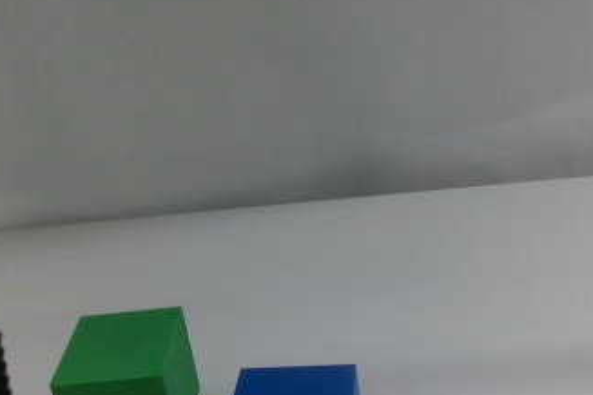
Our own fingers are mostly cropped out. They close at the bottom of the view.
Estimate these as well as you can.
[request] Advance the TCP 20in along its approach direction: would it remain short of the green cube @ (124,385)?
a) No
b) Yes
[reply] a)
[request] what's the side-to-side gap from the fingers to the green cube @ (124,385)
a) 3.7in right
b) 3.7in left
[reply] b)
